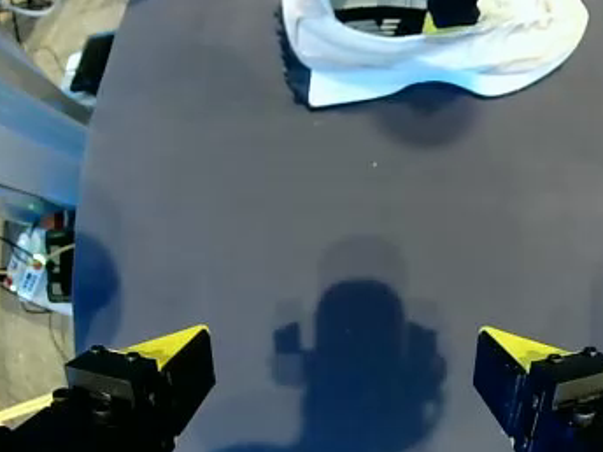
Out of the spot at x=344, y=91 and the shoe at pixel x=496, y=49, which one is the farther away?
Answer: the spot at x=344, y=91
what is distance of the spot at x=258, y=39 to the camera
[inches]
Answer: approx. 13 inches
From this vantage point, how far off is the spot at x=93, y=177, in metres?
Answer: approx. 0.34 metres
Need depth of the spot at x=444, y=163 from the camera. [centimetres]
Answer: approx. 28 centimetres
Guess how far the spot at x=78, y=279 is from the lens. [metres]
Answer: approx. 0.33 metres
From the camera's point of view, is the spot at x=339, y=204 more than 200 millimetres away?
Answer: yep
